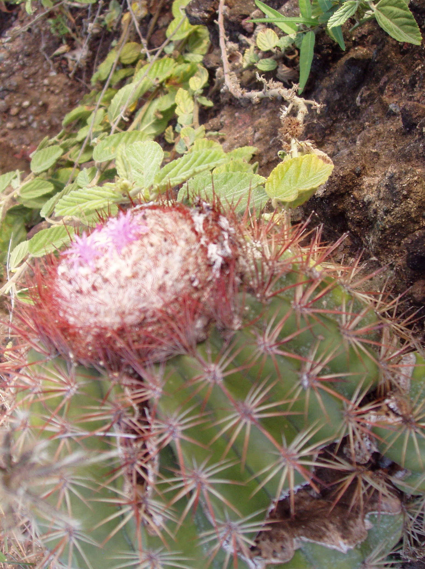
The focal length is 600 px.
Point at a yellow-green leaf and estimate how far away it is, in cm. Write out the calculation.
Pixel: (297, 177)
Opposite edges: (266, 190), (331, 164)
Size in the image = √((331 − 266)² + (190 − 164)²) = 70 px
True size ≈ 3.3 cm
Depth = focal length × true size ÷ size in the image = 600 × 3.3 ÷ 70 = 28.3 cm
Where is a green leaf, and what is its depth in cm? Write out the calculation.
Pixel: (227, 189)
Opposite edges: (181, 188), (267, 194)
Size in the image = √((267 − 181)² + (194 − 188)²) = 86 px
True size ≈ 4.2 cm
Depth = focal length × true size ÷ size in the image = 600 × 4.2 ÷ 86 = 29.3 cm
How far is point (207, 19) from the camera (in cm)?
40.9
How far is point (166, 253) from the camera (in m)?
0.22
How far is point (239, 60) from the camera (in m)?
0.40
